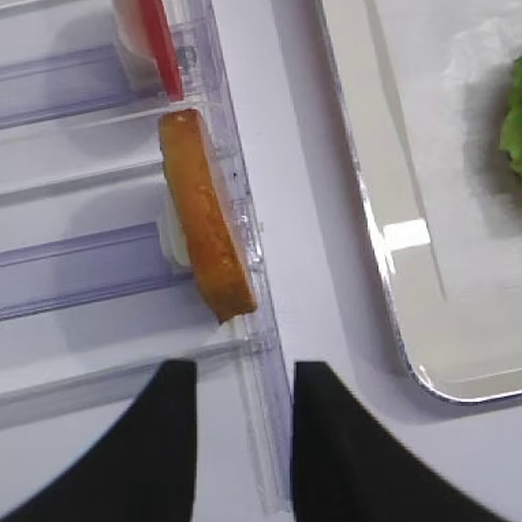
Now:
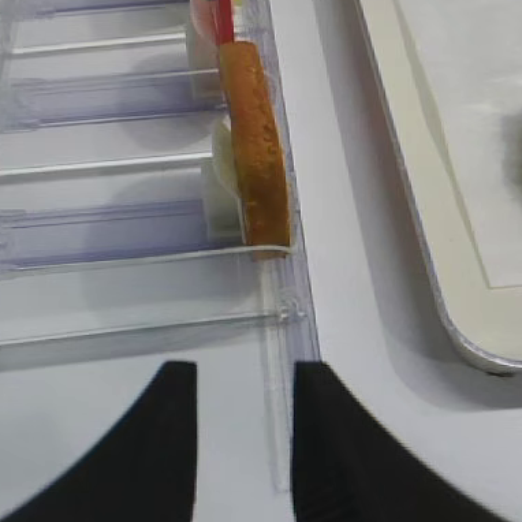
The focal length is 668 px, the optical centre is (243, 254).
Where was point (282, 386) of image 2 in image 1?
[260, 417]
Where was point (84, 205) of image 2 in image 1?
[41, 236]
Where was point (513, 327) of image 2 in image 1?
[465, 339]
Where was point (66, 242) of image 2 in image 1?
[32, 282]
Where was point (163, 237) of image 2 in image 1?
[128, 267]
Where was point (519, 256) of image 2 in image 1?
[475, 261]
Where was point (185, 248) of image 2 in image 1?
[152, 278]
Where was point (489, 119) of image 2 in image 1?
[451, 88]
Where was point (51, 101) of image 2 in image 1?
out of view
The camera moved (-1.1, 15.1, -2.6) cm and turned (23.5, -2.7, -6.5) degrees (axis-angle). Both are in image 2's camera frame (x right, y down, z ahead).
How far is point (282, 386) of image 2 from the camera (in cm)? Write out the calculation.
In image 1: (260, 417)
Lens distortion: small
Corrected for the turn = (260, 417) rotated by (-23.5, 2.7, 6.5) degrees = (258, 765)
Shift in y = 765 − 386 = 379 px
Pixels from centre = 765 − 254 = 511 px
Depth = (focal length × move down − pixels from centre × move ahead) / shift = (668 × 15.1 − 511 × (-2.6)) / 379 = (10086.8 − (-1328.6)) / 379 = 11415.4 / 379 = 30.1 cm
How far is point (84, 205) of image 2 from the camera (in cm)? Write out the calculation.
In image 1: (41, 236)
Lens distortion: small
Corrected for the turn = (41, 236) rotated by (-23.5, 2.7, 6.5) degrees = (50, 498)
Shift in y = 498 − 205 = 293 px
Pixels from centre = 498 − 254 = 244 px
Depth = (focal length × move down − pixels from centre × move ahead) / shift = (668 × 15.1 − 244 × (-2.6)) / 293 = (10086.8 − (-634.4)) / 293 = 10721.2 / 293 = 36.6 cm
